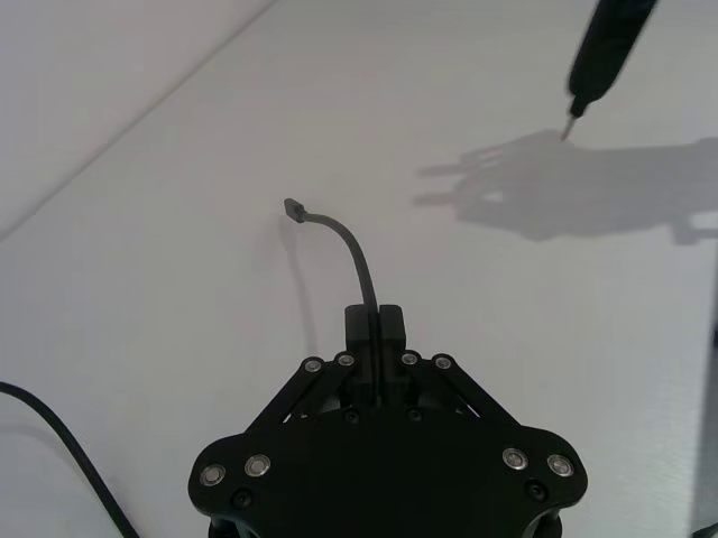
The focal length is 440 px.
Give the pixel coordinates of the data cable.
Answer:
[356, 252]

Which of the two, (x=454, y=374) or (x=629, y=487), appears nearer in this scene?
(x=454, y=374)

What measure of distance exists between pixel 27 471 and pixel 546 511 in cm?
31.7

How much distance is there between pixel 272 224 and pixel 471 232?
160 mm

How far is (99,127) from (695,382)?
0.585m

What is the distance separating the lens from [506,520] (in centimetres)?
8.9

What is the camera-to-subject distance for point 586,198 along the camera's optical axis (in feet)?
0.988

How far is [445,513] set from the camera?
3.58 inches

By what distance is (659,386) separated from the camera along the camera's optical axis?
0.724ft

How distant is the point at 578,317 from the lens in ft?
0.821

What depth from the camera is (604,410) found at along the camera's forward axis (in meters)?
0.217

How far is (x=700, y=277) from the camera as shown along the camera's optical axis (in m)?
0.251

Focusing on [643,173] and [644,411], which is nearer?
[644,411]

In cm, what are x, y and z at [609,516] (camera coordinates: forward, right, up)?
(19.4, 11.2, -10.9)

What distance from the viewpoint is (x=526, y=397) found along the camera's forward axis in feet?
0.751

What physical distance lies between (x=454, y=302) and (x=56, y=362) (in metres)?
0.283

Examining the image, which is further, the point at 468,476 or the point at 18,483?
the point at 18,483

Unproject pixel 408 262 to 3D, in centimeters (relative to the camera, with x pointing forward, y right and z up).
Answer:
(30.1, 3.5, 0.6)
